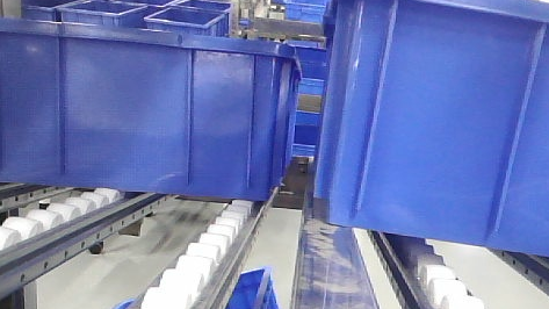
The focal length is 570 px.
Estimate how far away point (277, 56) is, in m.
0.62
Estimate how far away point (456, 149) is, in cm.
42.1
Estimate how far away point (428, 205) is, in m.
0.43
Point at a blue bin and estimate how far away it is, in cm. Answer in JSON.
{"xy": [507, 122], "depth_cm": 41.4}
